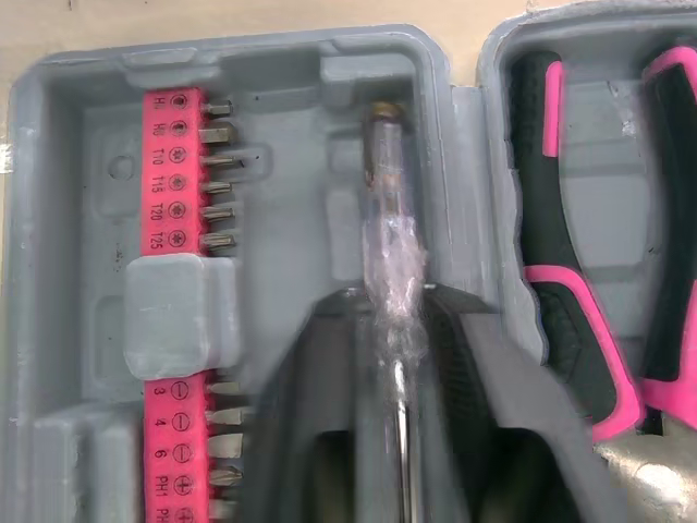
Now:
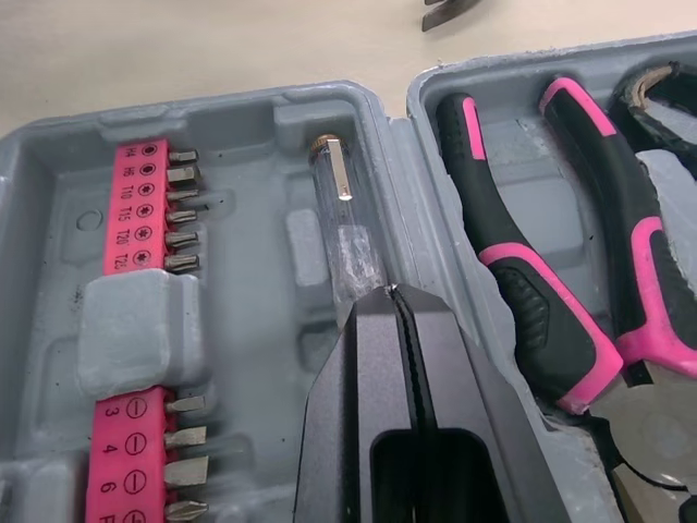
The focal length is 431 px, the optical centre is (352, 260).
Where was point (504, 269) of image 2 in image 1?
[547, 294]
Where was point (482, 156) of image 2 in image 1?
[554, 152]
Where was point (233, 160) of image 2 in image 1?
[271, 111]
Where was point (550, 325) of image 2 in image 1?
[577, 366]
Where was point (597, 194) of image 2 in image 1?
[676, 209]
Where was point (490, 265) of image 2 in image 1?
[535, 284]
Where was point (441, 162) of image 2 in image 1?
[504, 153]
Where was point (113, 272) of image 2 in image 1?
[150, 253]
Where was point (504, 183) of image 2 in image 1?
[574, 172]
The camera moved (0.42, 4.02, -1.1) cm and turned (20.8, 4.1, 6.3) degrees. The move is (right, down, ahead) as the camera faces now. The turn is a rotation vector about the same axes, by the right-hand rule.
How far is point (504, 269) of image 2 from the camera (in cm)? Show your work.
Match in image 1: (547, 294)
Lens distortion: small
Without the rotation = (547, 294) rotated by (-20.8, -4.1, -6.3) degrees = (538, 437)
Parallax in y = 437 - 269 = 168 px
Pixels from centre = 437 - 260 = 177 px
Depth = (focal length · move down - pixels from centre · move ahead) / parallax = (431 · 4.02 - 177 · (-1.1)) / 168 = (1732.62 - (-194.7)) / 168 = 1927.32 / 168 = 11.5 cm
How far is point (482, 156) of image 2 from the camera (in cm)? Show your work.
Match in image 1: (554, 152)
Lens distortion: small
Without the rotation = (554, 152) rotated by (-20.8, -4.1, -6.3) degrees = (508, 293)
Parallax in y = 293 - 156 = 137 px
Pixels from centre = 293 - 260 = 33 px
Depth = (focal length · move down - pixels from centre · move ahead) / parallax = (431 · 4.02 - 33 · (-1.1)) / 137 = (1732.62 - (-36.3)) / 137 = 1768.92 / 137 = 12.9 cm
